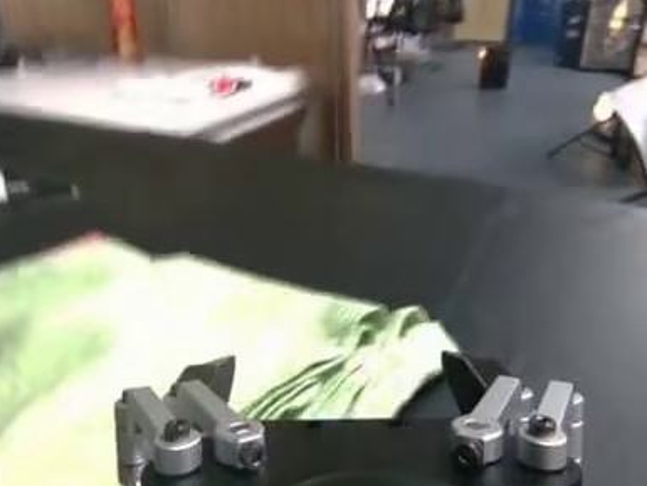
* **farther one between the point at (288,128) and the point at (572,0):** the point at (572,0)
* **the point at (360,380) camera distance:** 28 centimeters
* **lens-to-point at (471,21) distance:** 676 centimeters
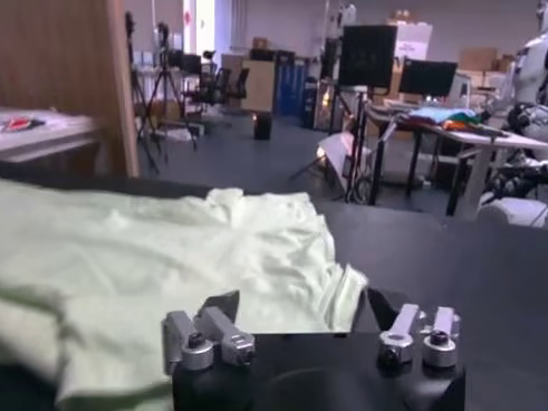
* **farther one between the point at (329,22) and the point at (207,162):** the point at (329,22)
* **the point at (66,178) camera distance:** 62 centimeters
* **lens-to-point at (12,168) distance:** 65 centimeters
